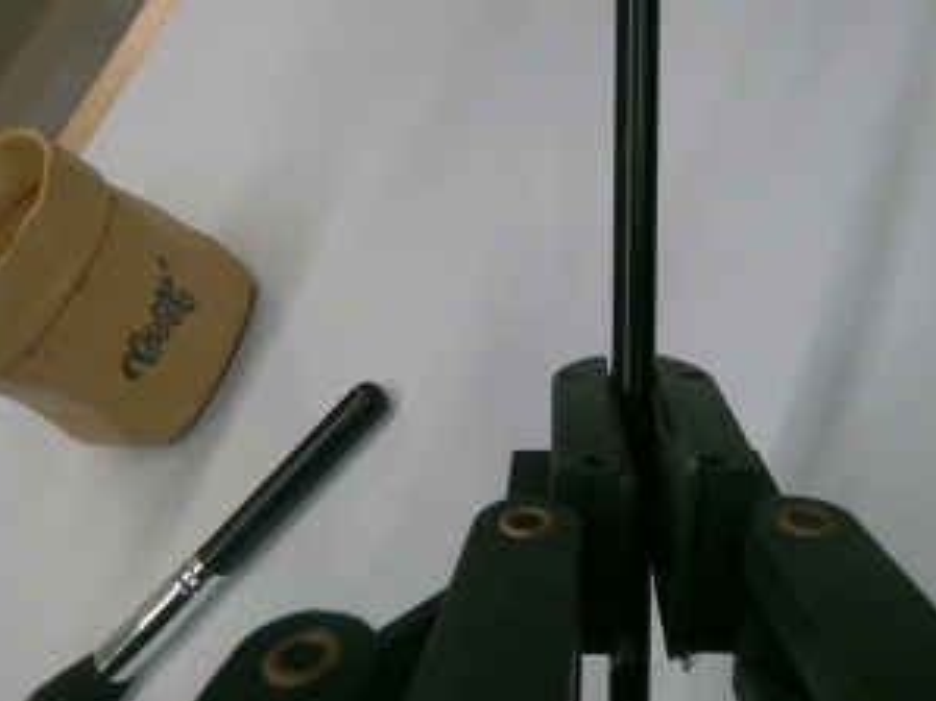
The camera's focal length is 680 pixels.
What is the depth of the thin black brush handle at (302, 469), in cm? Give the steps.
Real size ≈ 7.4 cm
Endpoints: (208, 568), (379, 390)
Size in the image = √((379 - 208)² + (568 - 390)²) = 247 px
Distance = focal length × real size / size in the image = 680 × 7.4 / 247 = 20.4 cm
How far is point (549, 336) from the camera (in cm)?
19.4
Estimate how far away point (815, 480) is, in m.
0.150
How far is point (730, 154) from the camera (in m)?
0.190
